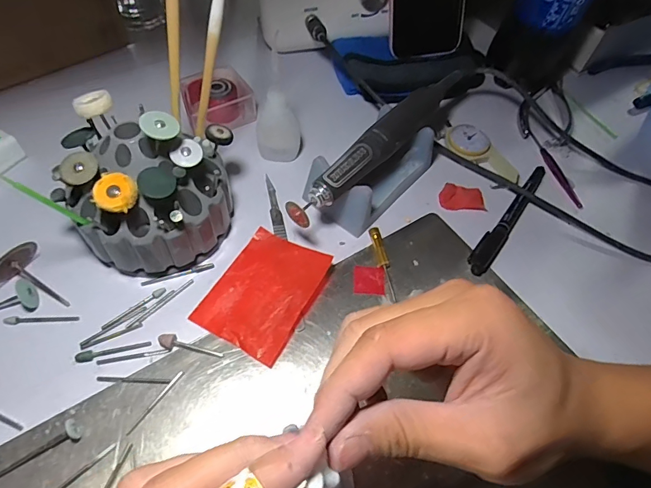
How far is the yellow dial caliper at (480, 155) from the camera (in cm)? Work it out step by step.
Edge pixels: (438, 134), (519, 178)
True size parallel to the image plane ≈ 8.2 cm
Apparent size = √((519 − 438)² + (178 − 134)²) = 92 px
Focal length ≈ 420 px
Depth = focal length × true size ÷ apparent size = 420 × 8.2 ÷ 92 = 37.4 cm
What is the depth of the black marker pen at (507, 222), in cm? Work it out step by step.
Edge pixels: (542, 167), (471, 272)
True size parallel to the image plane ≈ 10.4 cm
Apparent size = √((542 − 471)² + (272 − 167)²) = 127 px
Depth = focal length × true size ÷ apparent size = 420 × 10.4 ÷ 127 = 34.4 cm
